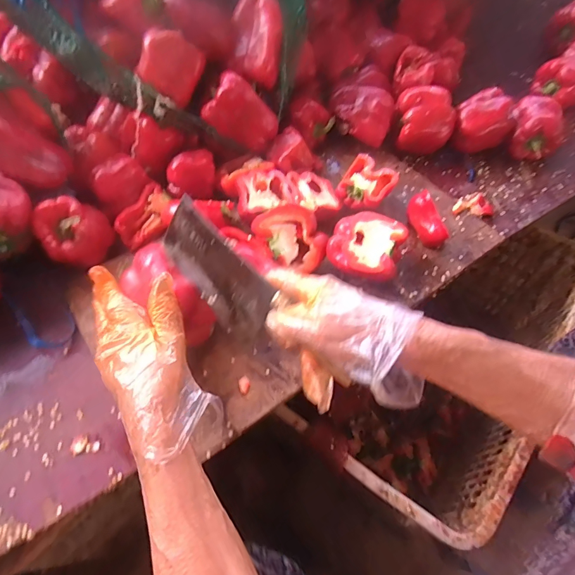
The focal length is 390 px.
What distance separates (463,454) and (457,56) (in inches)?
27.45

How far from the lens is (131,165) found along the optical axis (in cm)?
56.1

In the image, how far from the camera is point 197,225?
0.396 meters

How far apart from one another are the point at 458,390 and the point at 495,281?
57.5cm

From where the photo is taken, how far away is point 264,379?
0.450 m

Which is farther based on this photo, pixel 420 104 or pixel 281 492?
pixel 281 492

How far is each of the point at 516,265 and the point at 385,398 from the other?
0.574m

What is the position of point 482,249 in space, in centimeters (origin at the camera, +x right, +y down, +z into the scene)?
(26.9, -5.2, 54.1)

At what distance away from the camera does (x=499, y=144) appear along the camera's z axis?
2.114 ft

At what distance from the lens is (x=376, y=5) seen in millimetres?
708

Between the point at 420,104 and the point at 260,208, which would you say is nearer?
the point at 260,208

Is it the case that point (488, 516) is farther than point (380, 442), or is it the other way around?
point (380, 442)

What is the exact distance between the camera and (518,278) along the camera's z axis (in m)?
0.754

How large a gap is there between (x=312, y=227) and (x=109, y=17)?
39.4 cm

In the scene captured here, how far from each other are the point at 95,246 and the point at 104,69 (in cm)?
24.8

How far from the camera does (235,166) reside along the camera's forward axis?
597 mm

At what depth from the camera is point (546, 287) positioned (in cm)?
72.4

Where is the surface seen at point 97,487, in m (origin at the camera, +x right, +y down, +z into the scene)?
(-0.198, 0.208, 0.409)

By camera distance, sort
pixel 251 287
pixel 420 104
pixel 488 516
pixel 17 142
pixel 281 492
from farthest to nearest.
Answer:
1. pixel 281 492
2. pixel 420 104
3. pixel 17 142
4. pixel 488 516
5. pixel 251 287

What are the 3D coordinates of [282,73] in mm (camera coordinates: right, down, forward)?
(-7, -330, 605)

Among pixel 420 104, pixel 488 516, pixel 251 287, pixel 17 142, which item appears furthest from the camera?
pixel 420 104

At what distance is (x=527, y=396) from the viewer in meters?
0.286

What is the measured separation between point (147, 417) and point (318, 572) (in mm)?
539
